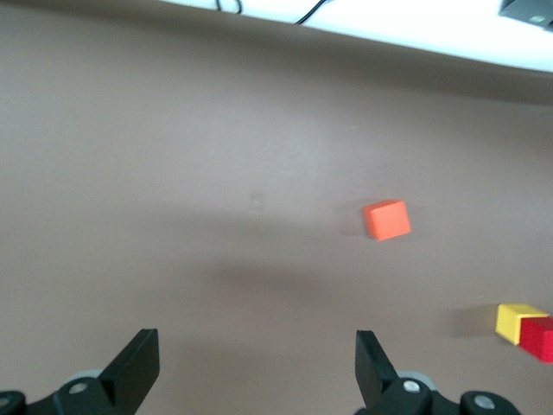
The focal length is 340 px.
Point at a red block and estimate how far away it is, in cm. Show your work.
Pixel: (537, 330)
Edge pixels: (536, 318), (536, 356)
Span in the image = 356 − 318 = 38 px
Real span ≈ 5.5 cm
Depth = focal length × real span ÷ span in the image = 340 × 5.5 ÷ 38 = 49.2 cm
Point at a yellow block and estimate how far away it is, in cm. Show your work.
Pixel: (510, 313)
Edge pixels: (508, 341), (526, 305)
Span in the image = √((526 − 508)² + (341 − 305)²) = 40 px
Real span ≈ 6.9 cm
Depth = focal length × real span ÷ span in the image = 340 × 6.9 ÷ 40 = 58.6 cm
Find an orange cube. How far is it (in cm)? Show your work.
Pixel: (386, 218)
Edge pixels: (366, 225), (407, 214)
Span in the image = √((407 − 366)² + (225 − 214)²) = 42 px
Real span ≈ 6.3 cm
Depth = focal length × real span ÷ span in the image = 340 × 6.3 ÷ 42 = 51.0 cm
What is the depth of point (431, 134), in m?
0.539
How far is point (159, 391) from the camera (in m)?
0.565
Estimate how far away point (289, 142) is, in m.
0.534
